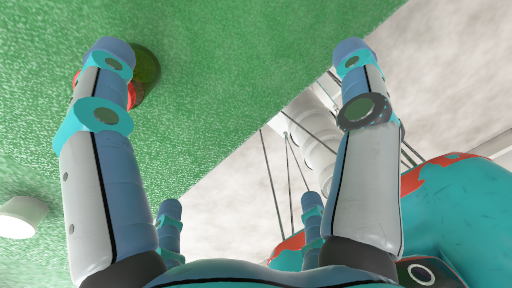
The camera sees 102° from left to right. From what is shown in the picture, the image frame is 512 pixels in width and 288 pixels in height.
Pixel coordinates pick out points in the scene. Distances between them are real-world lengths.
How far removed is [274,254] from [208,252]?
2076mm

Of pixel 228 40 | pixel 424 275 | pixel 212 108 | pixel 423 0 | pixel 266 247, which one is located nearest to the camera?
pixel 424 275

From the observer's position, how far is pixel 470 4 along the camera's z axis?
1015 mm

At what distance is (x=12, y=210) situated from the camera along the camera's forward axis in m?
0.468

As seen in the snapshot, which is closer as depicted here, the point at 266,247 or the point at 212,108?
the point at 212,108

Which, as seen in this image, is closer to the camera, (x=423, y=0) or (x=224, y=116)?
(x=224, y=116)

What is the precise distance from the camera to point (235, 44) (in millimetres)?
346

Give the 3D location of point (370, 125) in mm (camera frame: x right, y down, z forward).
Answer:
(32, -5, 58)

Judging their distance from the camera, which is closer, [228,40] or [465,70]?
[228,40]

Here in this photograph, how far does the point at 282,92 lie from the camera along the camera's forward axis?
403 millimetres

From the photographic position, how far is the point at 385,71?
1.180 m

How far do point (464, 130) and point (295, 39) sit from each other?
183.5 centimetres

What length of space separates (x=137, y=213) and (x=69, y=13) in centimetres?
41.0

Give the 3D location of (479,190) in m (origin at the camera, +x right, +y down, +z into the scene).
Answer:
(0.273, 0.057, 0.254)

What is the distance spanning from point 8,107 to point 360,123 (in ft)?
1.889

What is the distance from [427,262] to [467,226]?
0.068m

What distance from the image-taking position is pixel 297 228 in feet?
6.788

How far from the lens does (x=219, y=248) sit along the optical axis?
85.39 inches

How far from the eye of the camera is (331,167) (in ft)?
1.687

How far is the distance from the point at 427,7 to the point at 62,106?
1467 millimetres

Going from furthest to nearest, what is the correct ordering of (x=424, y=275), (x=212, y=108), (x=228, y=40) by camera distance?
(x=212, y=108), (x=228, y=40), (x=424, y=275)

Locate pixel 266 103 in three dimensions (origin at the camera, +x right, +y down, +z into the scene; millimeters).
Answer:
(21, -81, 414)

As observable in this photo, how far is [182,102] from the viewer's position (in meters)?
0.398
